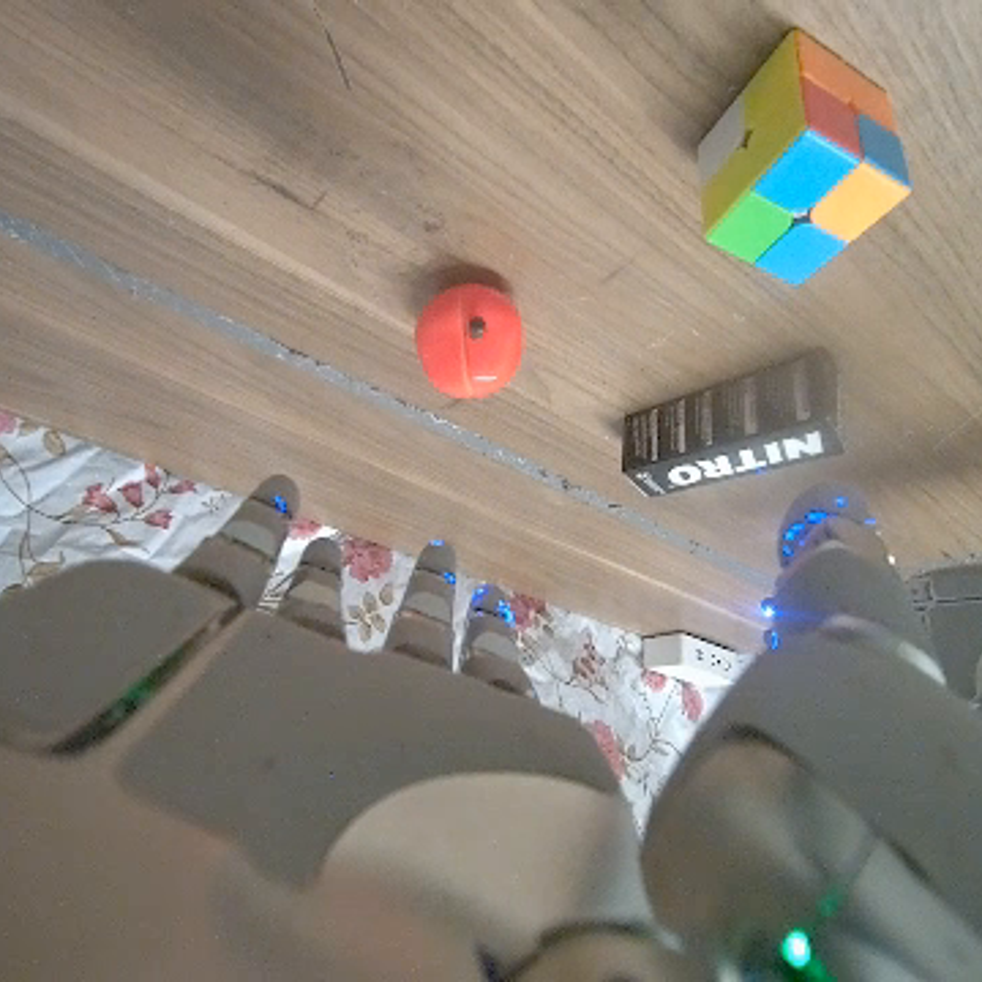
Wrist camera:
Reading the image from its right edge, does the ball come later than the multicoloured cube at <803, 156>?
Yes
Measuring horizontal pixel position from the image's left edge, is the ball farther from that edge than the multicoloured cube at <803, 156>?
No
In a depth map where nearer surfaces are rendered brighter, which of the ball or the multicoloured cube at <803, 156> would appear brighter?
The multicoloured cube
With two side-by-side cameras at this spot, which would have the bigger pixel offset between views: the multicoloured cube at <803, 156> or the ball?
The multicoloured cube
